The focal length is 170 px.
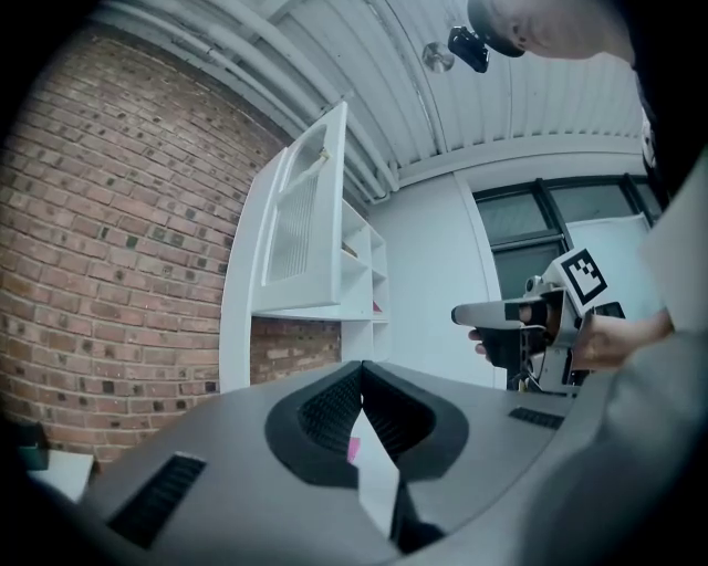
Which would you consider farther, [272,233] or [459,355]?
[459,355]

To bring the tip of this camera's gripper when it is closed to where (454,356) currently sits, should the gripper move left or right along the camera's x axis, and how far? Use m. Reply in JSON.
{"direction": "right", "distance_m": 0.757}

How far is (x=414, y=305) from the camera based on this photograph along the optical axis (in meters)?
1.400

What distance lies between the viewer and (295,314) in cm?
51.5

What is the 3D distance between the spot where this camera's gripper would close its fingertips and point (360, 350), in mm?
925

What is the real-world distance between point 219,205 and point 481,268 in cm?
176.9

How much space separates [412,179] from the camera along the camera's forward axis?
162.1 cm

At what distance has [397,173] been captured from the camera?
1676mm

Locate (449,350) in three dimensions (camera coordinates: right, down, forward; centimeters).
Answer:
(73.5, 55.8, 116.5)

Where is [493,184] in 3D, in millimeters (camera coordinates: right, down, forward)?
(1566, -1107, 1427)

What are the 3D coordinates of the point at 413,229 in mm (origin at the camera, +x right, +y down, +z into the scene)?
(565, -516, 1586)

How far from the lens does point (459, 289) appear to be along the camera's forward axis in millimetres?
1249

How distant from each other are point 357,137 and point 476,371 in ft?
6.557

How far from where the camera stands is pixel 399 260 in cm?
157.3

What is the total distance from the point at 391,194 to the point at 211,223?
5.953 ft

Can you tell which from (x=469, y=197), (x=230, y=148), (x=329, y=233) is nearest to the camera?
(x=329, y=233)

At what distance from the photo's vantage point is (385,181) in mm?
1586

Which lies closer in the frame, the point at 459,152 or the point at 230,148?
the point at 230,148

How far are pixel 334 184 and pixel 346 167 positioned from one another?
1.358 m

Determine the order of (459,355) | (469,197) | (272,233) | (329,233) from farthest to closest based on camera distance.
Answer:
1. (469,197)
2. (459,355)
3. (272,233)
4. (329,233)

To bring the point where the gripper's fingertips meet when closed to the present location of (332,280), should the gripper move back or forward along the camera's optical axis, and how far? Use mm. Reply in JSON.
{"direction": "forward", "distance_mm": 125}

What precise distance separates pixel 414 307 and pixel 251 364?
1243mm

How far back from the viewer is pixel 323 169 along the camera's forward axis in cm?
32.1

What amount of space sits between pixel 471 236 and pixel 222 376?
6.078 ft

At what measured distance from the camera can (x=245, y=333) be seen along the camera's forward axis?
369 millimetres

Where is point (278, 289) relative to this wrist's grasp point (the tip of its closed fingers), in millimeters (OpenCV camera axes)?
(-167, -36, 210)

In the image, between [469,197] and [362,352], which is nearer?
[362,352]
